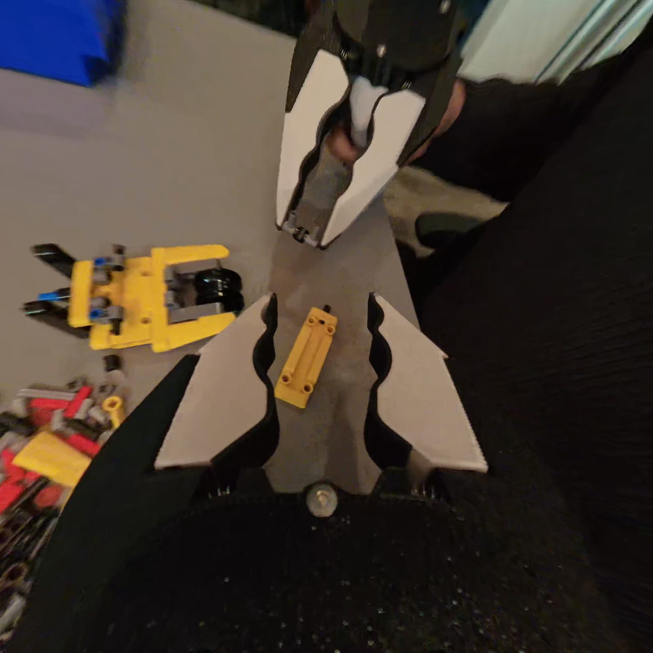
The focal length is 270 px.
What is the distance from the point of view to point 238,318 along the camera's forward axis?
113 millimetres

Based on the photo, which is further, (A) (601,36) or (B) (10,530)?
(A) (601,36)

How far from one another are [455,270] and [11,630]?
314 millimetres

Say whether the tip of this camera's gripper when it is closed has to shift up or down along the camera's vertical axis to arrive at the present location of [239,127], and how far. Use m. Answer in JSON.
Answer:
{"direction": "up", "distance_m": 0.184}

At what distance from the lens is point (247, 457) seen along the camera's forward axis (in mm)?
66

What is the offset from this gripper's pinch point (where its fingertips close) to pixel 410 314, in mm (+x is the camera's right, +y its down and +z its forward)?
(76, 3, 96)

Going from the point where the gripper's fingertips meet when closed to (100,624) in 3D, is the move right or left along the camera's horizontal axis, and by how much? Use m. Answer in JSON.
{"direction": "left", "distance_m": 0.032}

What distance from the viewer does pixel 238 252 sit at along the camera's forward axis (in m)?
0.216

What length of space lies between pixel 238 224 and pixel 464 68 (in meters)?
3.084

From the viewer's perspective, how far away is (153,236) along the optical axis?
0.198 m

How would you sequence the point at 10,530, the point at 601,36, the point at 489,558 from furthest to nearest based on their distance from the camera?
the point at 601,36 > the point at 10,530 > the point at 489,558

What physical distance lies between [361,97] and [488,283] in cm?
15.3

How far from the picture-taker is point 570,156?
0.556ft

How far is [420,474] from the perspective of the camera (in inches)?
2.55

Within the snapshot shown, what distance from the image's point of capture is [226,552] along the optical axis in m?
0.045

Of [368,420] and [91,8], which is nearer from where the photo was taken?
[368,420]

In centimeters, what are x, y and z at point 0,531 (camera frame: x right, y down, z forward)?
(-13.8, 8.7, 11.6)

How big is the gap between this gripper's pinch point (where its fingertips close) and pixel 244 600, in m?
0.125

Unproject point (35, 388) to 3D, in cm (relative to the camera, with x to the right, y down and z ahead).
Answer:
(-15.1, 3.2, 14.2)

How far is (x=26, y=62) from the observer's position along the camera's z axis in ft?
0.693

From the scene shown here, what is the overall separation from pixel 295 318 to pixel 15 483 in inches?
6.51

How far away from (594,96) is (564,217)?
0.177 m

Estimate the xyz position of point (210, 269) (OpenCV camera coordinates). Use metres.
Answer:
(-0.074, -0.036, 0.174)

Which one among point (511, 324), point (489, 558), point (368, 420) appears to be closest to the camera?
point (489, 558)

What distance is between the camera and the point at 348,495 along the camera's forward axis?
0.053 metres

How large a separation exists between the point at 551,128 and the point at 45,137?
1.400 ft

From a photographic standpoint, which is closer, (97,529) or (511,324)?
(97,529)
